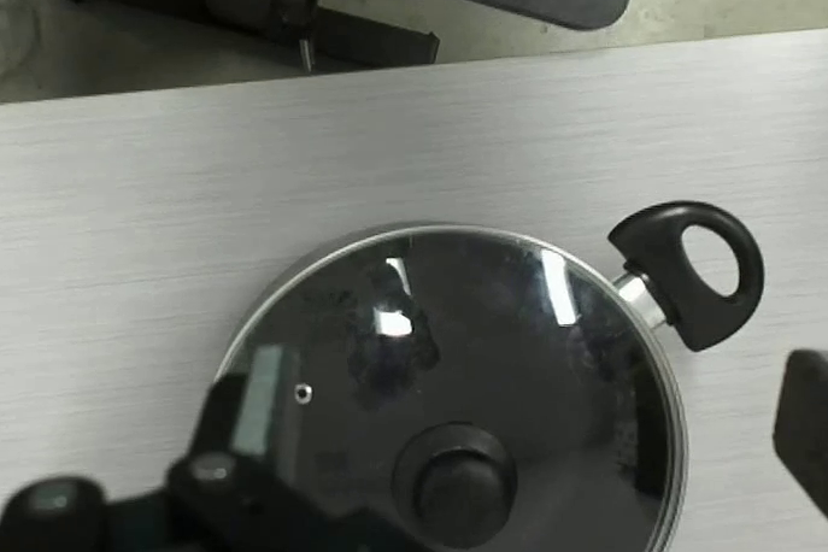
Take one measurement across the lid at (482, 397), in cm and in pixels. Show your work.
Physical size ≈ 23.0 cm
Opposite edges: (265, 302), (679, 484)
Size in pixels = sqrt((679 - 265)^2 + (484 - 302)^2) = 452 px
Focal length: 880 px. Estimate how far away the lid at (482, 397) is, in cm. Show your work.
Depth = focal length * physical size / size in pixels = 880 * 23.0 / 452 = 44.8 cm
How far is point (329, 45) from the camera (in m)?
1.284
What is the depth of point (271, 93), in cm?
52.5
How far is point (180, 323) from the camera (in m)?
0.540
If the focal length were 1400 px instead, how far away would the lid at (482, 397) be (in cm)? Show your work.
Depth = focal length * physical size / size in pixels = 1400 * 23.0 / 452 = 71.2 cm
